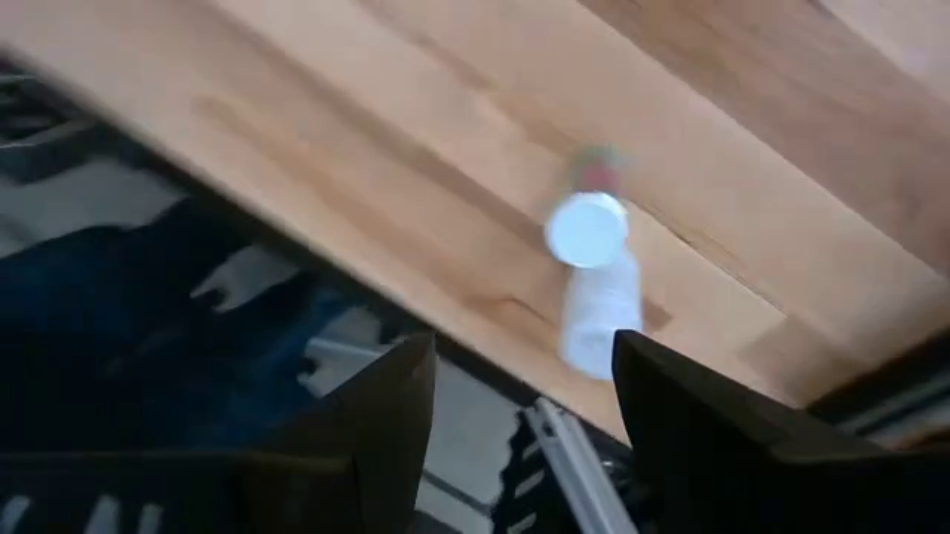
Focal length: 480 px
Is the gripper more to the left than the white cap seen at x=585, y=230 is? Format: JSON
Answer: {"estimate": true}
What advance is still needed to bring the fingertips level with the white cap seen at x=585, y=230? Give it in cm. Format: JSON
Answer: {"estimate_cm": 7}
